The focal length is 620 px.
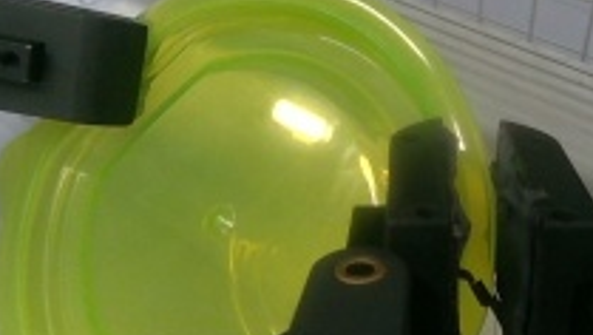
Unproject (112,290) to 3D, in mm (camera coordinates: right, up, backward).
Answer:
(-37, -25, -137)

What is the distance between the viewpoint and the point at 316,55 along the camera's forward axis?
12.7 cm

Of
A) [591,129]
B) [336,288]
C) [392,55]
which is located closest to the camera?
[336,288]

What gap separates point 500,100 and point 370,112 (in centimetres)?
12.9

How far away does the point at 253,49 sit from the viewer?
0.134 m

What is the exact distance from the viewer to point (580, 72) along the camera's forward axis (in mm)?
237

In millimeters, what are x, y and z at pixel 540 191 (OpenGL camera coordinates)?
(32, -3, -78)

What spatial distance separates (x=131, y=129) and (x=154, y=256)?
0.095 feet

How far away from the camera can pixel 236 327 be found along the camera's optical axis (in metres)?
0.138

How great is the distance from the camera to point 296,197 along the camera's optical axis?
0.133 meters

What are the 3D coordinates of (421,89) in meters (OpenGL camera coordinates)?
(0.025, 0.015, -0.119)

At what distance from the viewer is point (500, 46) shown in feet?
0.841

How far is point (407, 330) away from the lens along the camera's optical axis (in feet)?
0.199

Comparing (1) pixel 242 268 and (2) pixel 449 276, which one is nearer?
(2) pixel 449 276

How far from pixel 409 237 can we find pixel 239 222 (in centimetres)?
6.8

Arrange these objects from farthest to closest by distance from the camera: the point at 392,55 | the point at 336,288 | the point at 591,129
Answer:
the point at 591,129
the point at 392,55
the point at 336,288

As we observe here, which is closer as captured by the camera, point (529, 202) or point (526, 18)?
point (529, 202)

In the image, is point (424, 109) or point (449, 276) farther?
point (424, 109)

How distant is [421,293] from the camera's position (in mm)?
75

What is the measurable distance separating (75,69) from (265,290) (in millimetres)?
58

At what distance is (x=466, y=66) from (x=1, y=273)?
7.15 inches

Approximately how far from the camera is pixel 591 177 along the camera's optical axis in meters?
0.201
